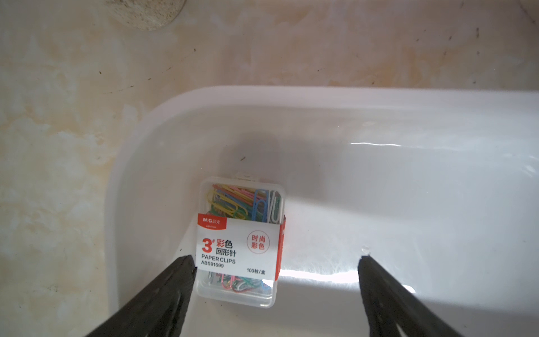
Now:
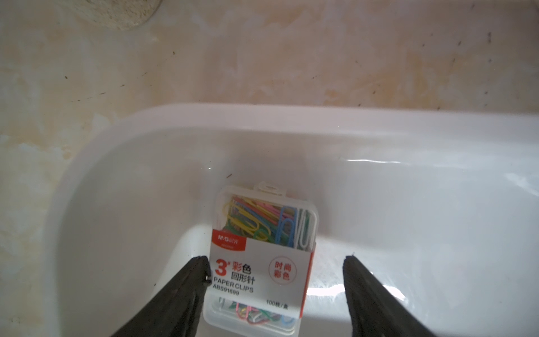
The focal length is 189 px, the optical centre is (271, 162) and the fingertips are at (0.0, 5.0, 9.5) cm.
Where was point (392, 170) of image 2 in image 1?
[390, 153]
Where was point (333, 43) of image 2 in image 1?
[336, 40]
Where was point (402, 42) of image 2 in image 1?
[398, 38]
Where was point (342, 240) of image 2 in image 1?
[335, 220]
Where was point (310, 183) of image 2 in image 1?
[314, 164]
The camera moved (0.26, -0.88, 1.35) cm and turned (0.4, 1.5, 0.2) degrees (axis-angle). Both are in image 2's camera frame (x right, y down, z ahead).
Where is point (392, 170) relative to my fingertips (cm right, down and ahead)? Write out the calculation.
Same point in image 1: (390, 153)
Lens distortion: small
With the camera's turn undone = (390, 153) rotated by (-0.4, -1.5, -0.2) degrees = (383, 154)
Shift in y = 154 - 170 = -16 px
Pixels from centre = 154 - 162 = -8 px
Depth = (focal length · move down - pixels from centre · move ahead) / shift = (189 · (-0.88) - (-8) · 1.35) / (-16) = (-166.32 - (-10.8)) / (-16) = -155.52 / (-16) = 9.7 cm
Right of the camera = (x - centre x) · depth / focal length = (392 - 271) · 9.7 / 189 = 6.2 cm
Down from the camera = (y - centre y) · depth / focal length = (170 - 162) · 9.7 / 189 = 0.4 cm
From the fingertips = (right, down, depth) - fingertips = (6.2, 0.4, 9.7) - (0.0, 5.0, 9.5) = (6.2, -4.6, 0.2) cm
Between the fingers? no
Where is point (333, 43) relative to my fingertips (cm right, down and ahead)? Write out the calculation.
Same point in image 1: (336, 40)
Lens distortion: small
With the camera's turn undone = (336, 40) rotated by (-0.4, -1.5, -0.2) degrees = (330, 43)
Shift in x = 330 - 333 = -3 px, too small to triangulate
Depth by eye ≈ 9.8 cm
Right of the camera ≈ 3.3 cm
Down from the camera ≈ -5.8 cm
From the fingertips = (right, down, depth) - fingertips = (3.3, -5.8, 9.8) - (0.0, 5.0, 9.5) = (3.3, -10.8, 0.3) cm
Between the fingers? no
